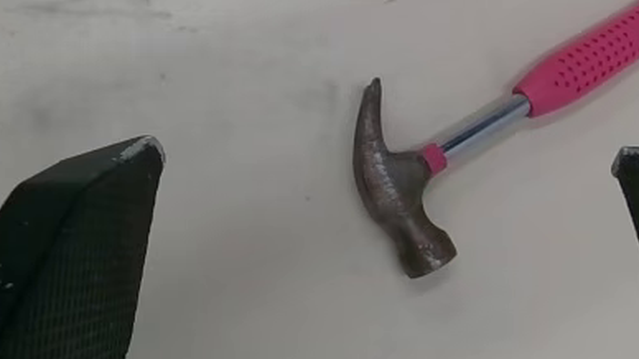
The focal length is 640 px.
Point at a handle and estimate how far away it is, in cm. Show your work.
Pixel: (583, 63)
Endpoints: (597, 26), (623, 68)
Apparent span = sqrt((623 - 597)^2 + (68 - 26)^2) = 49 px
True span: about 2.2 cm
Distance from the camera = focal length * true span / apparent span = 640 * 2.2 / 49 = 28.7 cm
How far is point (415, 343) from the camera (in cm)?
25.1
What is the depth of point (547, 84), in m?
0.27
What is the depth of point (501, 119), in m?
0.26
